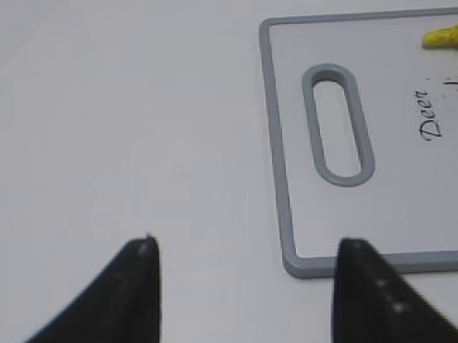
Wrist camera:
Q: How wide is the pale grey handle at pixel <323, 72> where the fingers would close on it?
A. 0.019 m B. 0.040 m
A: B
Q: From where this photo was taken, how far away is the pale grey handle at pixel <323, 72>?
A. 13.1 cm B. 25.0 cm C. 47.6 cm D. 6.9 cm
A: C
